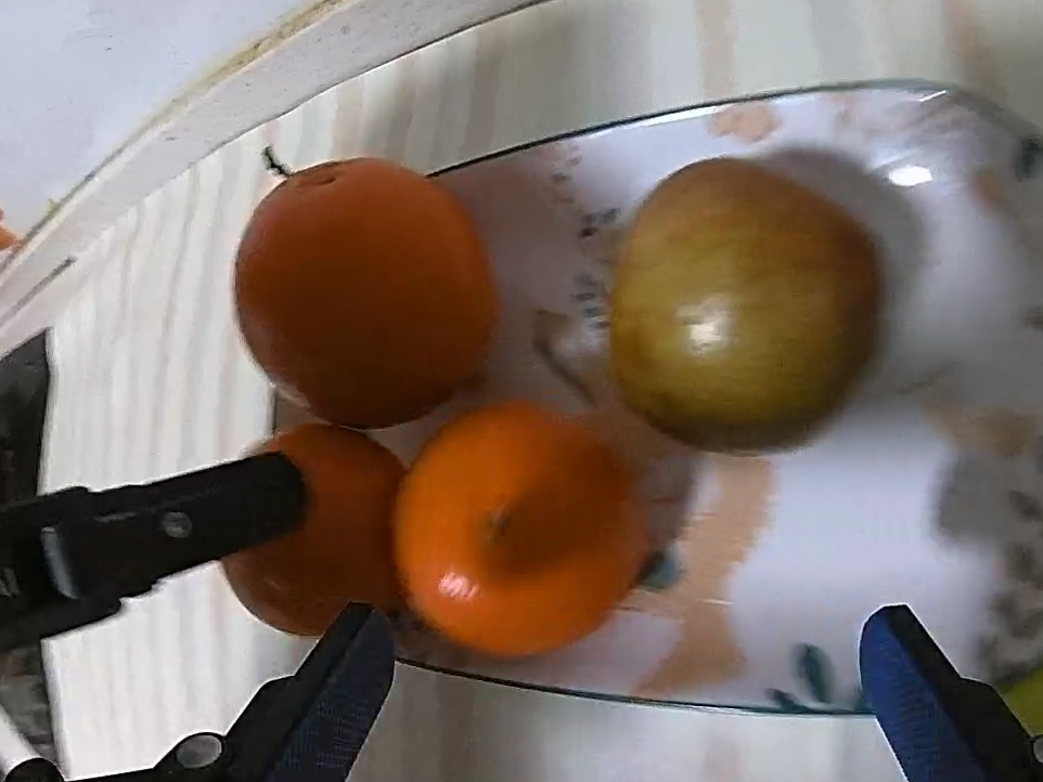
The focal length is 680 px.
Suppose the lens faces north horizontally: is the yellow-brown apple more to the east or west of the image centre? Answer: East
If I add a logo on one half, which half makes it overlap the yellow-brown apple, right or left? Answer: Right
